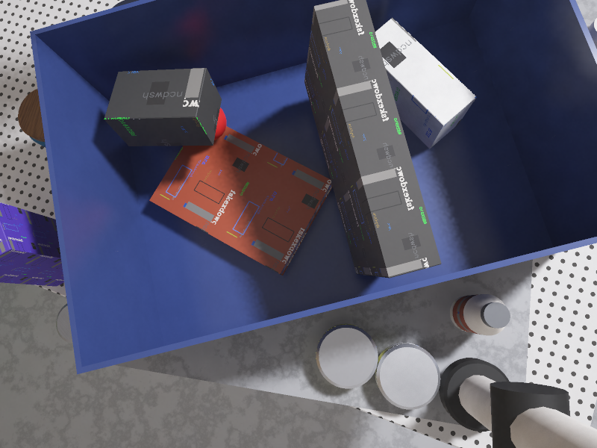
point x=323, y=189 vs the box @ x=366, y=145 nearer camera: The box @ x=366, y=145
distance between the can @ x=347, y=356 and the box @ x=366, y=145: 12 in
depth order point x=441, y=30 vs the can @ x=347, y=356 - farther: Point x=441, y=30
Distance (point x=160, y=293, the book @ x=245, y=196): 8 in
viewer distance to the book @ x=245, y=196: 26 in
real distance point x=323, y=189 to point x=439, y=210: 7 in
viewer distance to point x=444, y=434: 24 in
est. distance point x=219, y=310 to point x=539, y=390: 17 in
